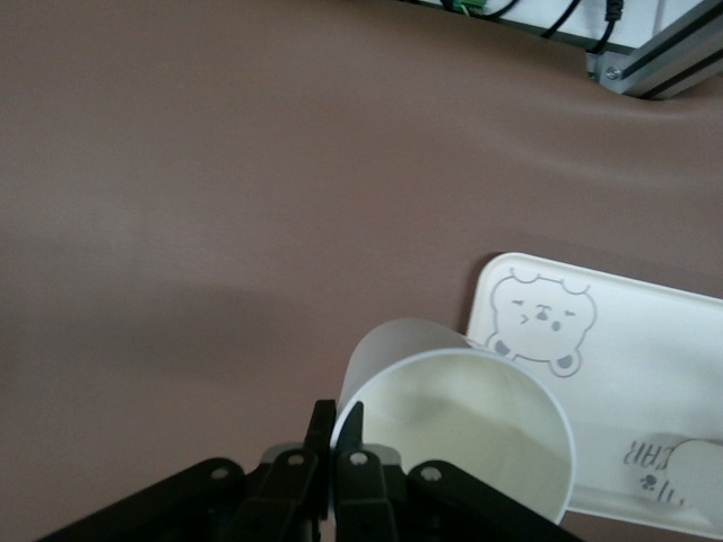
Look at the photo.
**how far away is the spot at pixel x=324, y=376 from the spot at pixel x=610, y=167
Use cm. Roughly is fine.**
33

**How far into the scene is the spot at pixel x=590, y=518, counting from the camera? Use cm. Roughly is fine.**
41

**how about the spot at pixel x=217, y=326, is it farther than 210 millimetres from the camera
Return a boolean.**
True

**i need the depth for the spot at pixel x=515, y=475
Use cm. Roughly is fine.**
16

